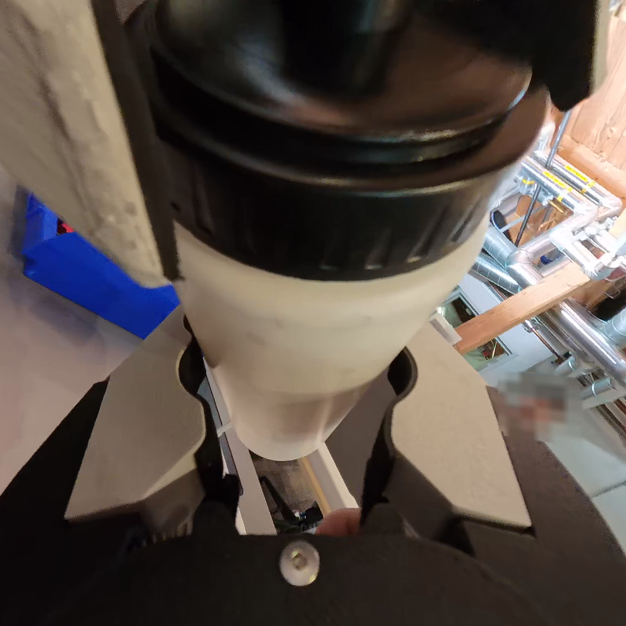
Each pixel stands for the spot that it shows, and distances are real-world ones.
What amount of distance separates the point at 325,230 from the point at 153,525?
0.201 feet

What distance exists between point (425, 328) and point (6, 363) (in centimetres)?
33.2

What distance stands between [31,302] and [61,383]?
0.09 m

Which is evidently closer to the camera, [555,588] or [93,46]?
[93,46]

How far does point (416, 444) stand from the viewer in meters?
0.07

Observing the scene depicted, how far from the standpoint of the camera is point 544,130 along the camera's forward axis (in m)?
2.74

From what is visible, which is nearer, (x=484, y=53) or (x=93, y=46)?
(x=93, y=46)

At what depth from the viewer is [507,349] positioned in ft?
12.25

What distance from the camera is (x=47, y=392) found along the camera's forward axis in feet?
0.93

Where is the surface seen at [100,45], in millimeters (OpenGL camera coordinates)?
(-18, 23, -29)

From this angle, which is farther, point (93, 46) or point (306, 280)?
point (306, 280)

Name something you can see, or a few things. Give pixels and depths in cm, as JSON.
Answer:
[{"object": "black cap", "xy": [330, 177], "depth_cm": 3.9}]

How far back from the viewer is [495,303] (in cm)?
394.5

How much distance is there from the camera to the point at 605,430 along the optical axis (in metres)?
3.65

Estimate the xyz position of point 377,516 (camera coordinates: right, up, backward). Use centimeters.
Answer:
(1.1, -3.6, -5.7)

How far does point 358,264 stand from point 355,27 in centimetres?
3.0

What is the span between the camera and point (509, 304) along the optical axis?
2.63m

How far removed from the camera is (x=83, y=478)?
0.06 meters
